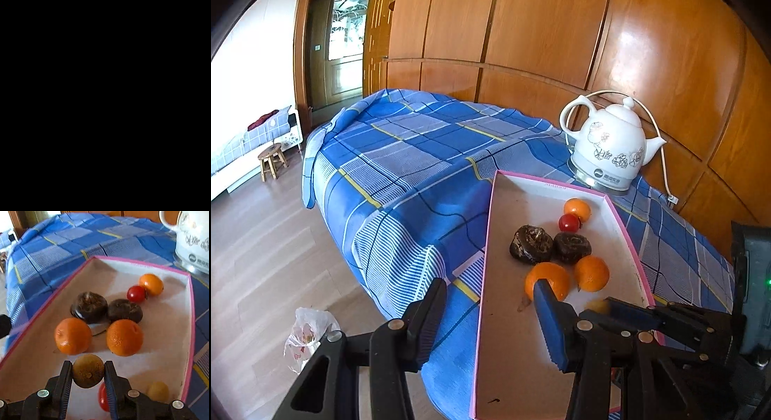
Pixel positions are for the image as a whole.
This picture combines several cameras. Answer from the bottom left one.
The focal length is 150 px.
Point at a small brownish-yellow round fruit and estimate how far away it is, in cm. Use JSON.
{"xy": [88, 372], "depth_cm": 10.6}
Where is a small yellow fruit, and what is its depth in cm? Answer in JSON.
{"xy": [158, 390], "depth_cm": 11.3}
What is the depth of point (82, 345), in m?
0.154
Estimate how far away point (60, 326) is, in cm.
16.0
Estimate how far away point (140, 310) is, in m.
0.172
